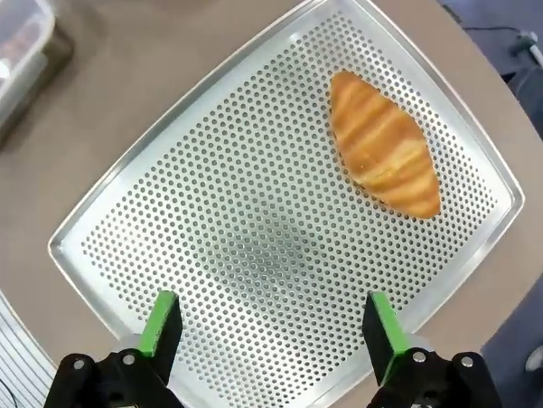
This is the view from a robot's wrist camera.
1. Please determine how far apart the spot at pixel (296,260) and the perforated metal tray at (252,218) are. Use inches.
2.1 in.
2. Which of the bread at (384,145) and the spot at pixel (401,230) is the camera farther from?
The spot at pixel (401,230).
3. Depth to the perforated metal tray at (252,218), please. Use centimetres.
28.6 cm.
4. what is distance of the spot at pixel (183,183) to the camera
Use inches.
11.2 in.
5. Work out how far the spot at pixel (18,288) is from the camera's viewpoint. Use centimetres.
28.5 cm.
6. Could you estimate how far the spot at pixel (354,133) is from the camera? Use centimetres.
25.1 cm.
